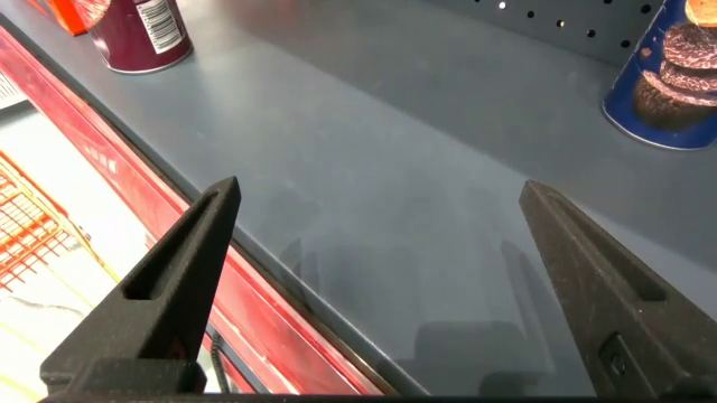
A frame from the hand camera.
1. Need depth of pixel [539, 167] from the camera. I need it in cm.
23.8
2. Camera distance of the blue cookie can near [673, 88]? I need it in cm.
23.5
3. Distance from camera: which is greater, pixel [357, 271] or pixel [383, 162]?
pixel [383, 162]
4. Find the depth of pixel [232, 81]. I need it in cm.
30.7
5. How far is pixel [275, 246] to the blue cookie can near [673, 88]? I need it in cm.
27.0
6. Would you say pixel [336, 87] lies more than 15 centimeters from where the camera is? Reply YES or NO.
YES.
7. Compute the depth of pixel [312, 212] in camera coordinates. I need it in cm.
21.4
